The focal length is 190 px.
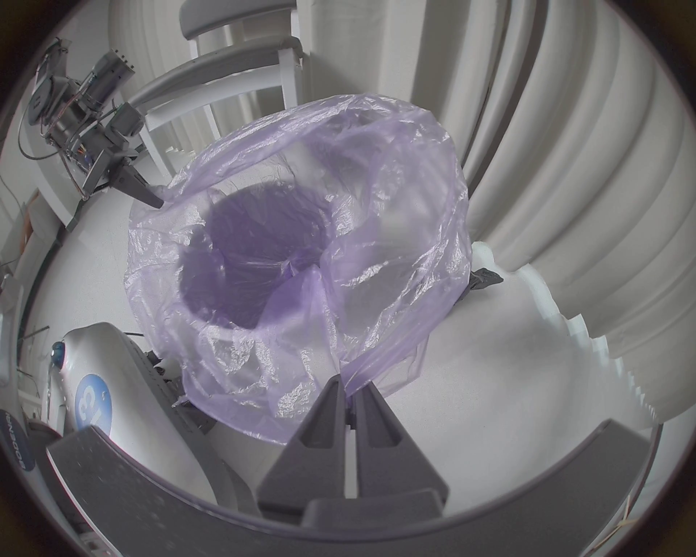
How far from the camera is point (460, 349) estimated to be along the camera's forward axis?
359mm

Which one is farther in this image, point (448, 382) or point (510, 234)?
point (510, 234)

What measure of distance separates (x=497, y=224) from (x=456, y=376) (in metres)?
0.40

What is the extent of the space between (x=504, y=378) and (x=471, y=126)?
20.22 inches

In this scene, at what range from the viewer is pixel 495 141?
9.20 inches

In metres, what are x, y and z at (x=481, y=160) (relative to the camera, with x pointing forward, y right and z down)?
(0.269, 0.251, -0.224)

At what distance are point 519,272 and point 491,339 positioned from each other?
0.936 ft

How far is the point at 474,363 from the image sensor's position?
13.42 inches

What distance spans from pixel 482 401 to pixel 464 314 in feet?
0.66

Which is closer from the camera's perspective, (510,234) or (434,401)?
(434,401)

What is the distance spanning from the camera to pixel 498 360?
1.117 ft

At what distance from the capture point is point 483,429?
0.27 m

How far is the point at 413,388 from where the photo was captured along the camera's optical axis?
0.32 m

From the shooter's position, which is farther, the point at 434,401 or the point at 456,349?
the point at 456,349

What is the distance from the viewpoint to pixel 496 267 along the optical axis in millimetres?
458

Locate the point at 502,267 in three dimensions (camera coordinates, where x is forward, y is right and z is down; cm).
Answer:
(44.3, 44.3, -3.5)

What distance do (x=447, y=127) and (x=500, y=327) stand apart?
18.06 inches

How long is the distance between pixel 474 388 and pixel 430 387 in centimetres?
10.5

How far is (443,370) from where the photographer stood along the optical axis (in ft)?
1.11

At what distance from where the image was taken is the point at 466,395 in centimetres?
30.8

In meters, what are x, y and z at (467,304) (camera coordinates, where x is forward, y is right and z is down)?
(0.413, 0.293, 0.060)
